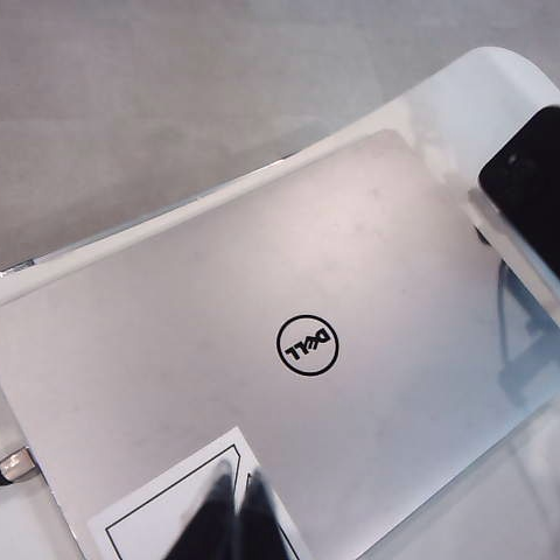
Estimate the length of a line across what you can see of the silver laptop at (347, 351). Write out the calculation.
Physical size ≈ 32.2 cm
Endpoints: (53, 490), (511, 275)
Size in pixels = √((511 − 53)² + (490 − 275)²) = 506 px
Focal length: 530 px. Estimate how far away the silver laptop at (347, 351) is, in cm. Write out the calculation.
Distance from the camera = focal length × physical size / size in pixels = 530 × 32.2 / 506 = 33.7 cm
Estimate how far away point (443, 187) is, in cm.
40.6
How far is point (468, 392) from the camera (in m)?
0.341
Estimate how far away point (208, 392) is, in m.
0.311
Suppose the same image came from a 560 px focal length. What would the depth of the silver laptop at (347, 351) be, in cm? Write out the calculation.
Distance from the camera = focal length × physical size / size in pixels = 560 × 32.2 / 506 = 35.6 cm
